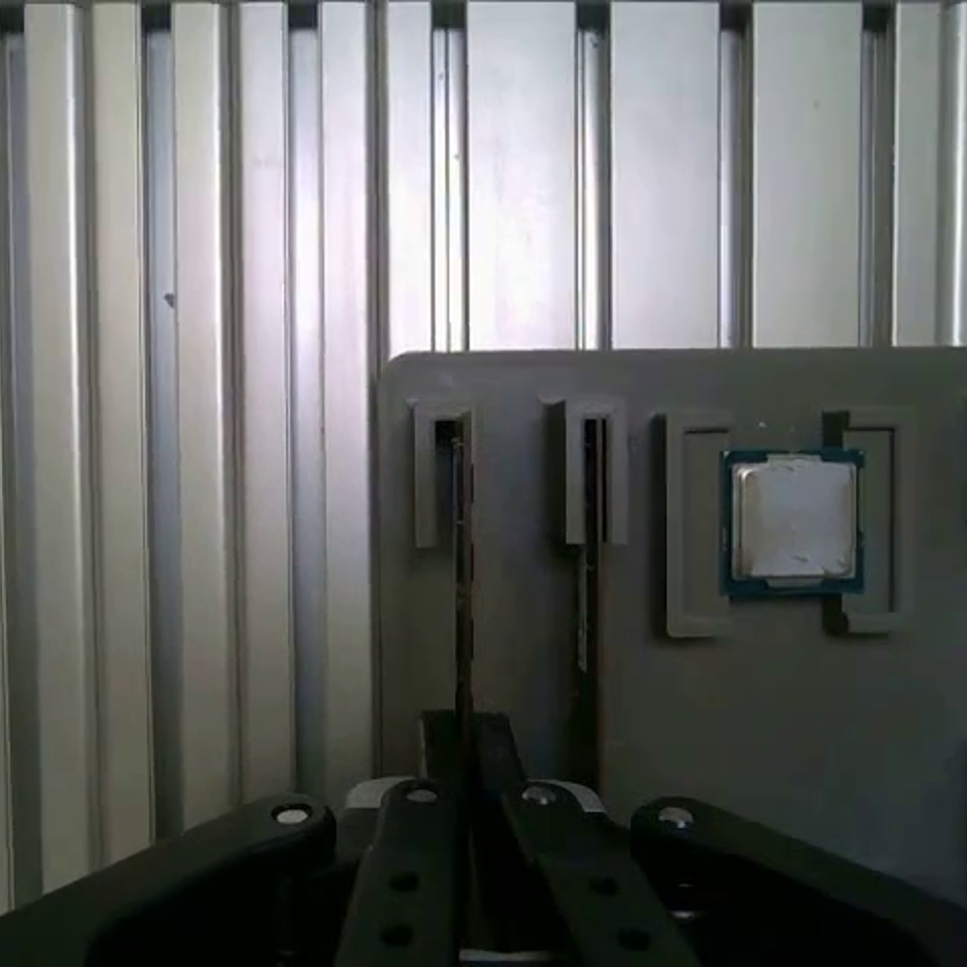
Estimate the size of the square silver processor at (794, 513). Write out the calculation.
Real span ~ 3.2 cm
Endpoints: (794, 456), (794, 583)
Span in the image = 583 - 456 = 127 px
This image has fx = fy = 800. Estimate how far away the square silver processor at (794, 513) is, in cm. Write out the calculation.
Distance from the camera = focal length * real span / span in the image = 800 * 3.2 / 127 = 20.2 cm
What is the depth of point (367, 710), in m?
0.22
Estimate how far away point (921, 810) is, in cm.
21.5
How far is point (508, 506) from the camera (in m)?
0.21
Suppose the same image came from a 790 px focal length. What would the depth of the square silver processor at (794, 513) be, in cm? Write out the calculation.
Distance from the camera = focal length * real span / span in the image = 790 * 3.2 / 127 = 19.9 cm
